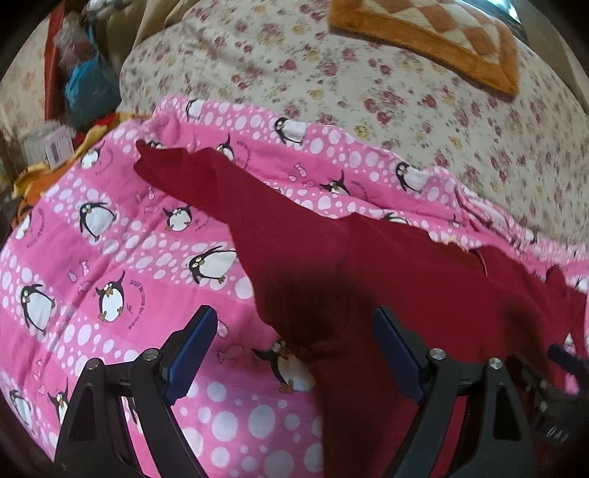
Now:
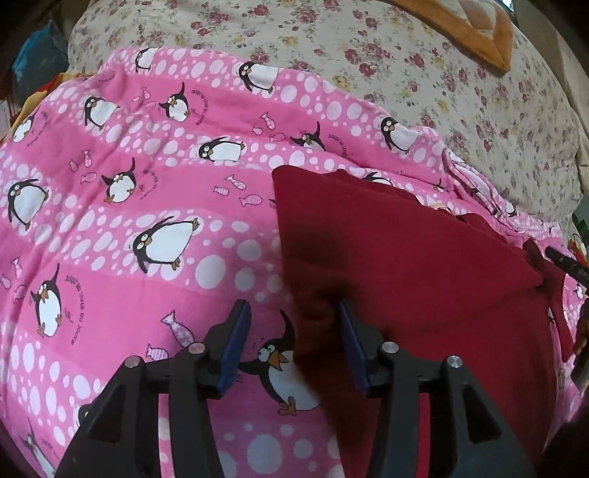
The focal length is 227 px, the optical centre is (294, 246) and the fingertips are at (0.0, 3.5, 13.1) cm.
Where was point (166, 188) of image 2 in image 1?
[216, 223]
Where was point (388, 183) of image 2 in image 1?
[404, 222]
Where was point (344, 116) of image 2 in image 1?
[363, 164]
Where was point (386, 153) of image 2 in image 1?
[402, 195]
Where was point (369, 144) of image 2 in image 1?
[386, 187]
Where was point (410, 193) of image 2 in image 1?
[424, 231]
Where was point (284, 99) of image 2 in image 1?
[313, 150]
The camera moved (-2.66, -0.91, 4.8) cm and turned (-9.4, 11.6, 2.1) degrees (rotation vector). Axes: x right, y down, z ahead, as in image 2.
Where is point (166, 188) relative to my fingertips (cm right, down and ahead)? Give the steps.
Same point in image 1: (216, 223)
Lens distortion: too large to triangulate
Estimated depth ≈ 18.0 cm
Right of the camera ≈ -11.8 cm
Down from the camera ≈ -5.4 cm
Offset = (right, down, depth) - fingertips = (-11.8, -5.4, 18.0) - (0.0, 3.5, 13.1) = (-11.8, -8.9, 4.9) cm
Would closing now pinch that exact spot? no
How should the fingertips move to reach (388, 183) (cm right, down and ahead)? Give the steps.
Same point in image 1: (404, 222)
Lens distortion: small
Corrected for the turn = (404, 222) rotated by (9.4, -11.6, -2.1) degrees = (353, 183)
Disparity in x = 353 - 388 = -35 px
Pixels from centre = 353 - 294 = 59 px
Depth = (focal length · move right - pixels from centre · move ahead) / disparity = (227 · (-2.66) - 59 · 4.8) / (-35) = (-603.82 - 283.2) / (-35) = -887.02 / (-35) = 25.3 cm
Right of the camera ≈ 11.5 cm
Down from the camera ≈ -7.8 cm
Offset = (right, down, depth) - fingertips = (11.5, -7.8, 25.3) - (0.0, 3.5, 13.1) = (11.5, -11.3, 12.2) cm
Would closing now pinch that exact spot? no
